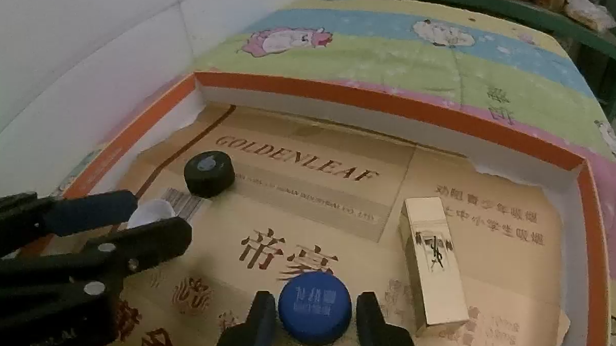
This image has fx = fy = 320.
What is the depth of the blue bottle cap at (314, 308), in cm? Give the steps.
Real span ≈ 3.0 cm
Edge pixels: (311, 271), (318, 345)
Apparent span = √((318 - 311)² + (345 - 271)²) = 74 px
Distance from the camera = focal length · real span / apparent span = 320 · 3.0 / 74 = 13.0 cm
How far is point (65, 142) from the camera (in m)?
0.222
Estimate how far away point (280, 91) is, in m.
0.215
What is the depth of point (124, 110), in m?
0.279
